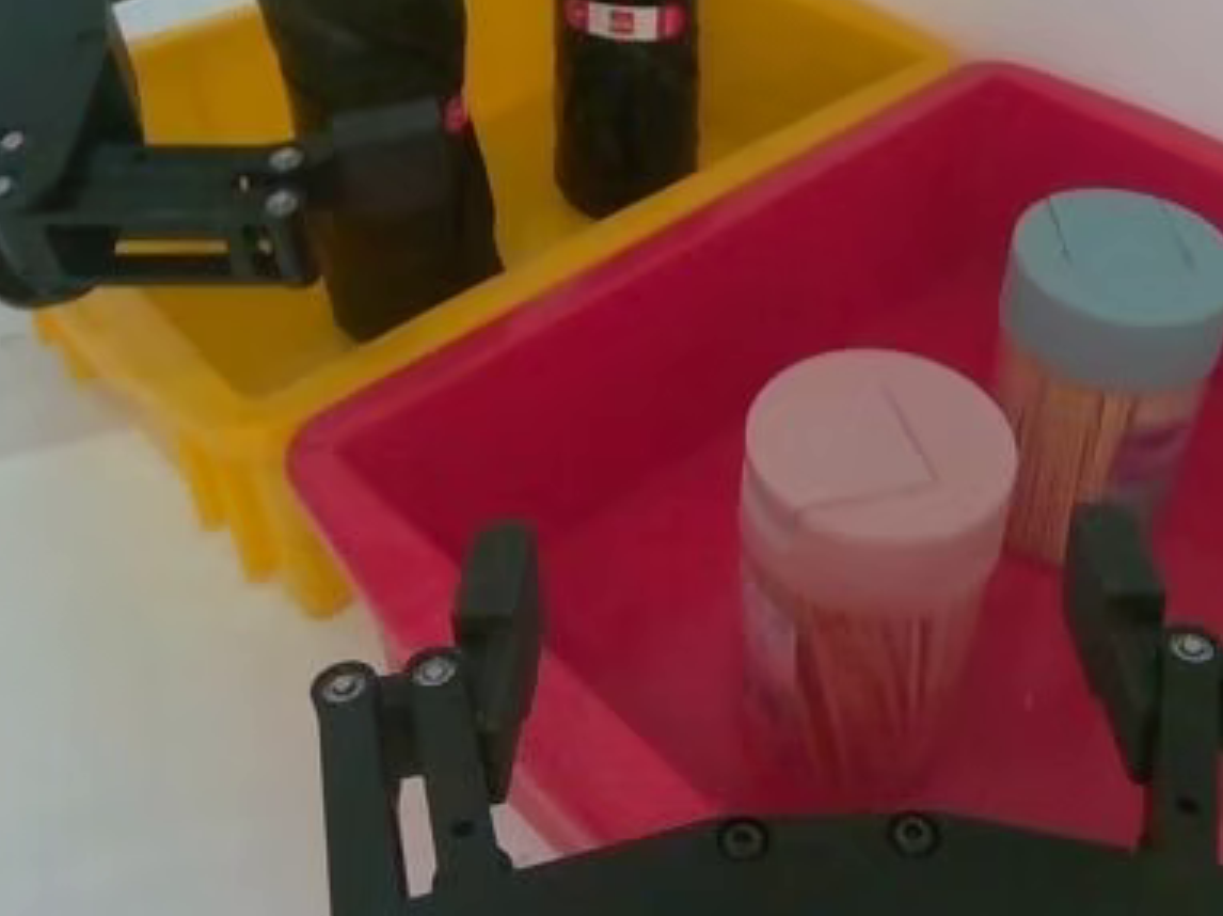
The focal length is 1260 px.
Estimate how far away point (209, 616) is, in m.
0.29
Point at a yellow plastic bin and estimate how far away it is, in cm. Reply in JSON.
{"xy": [225, 389], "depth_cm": 24.5}
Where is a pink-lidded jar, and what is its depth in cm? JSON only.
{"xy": [875, 449], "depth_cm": 21.9}
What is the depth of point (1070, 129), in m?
0.34
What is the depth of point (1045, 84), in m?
0.35
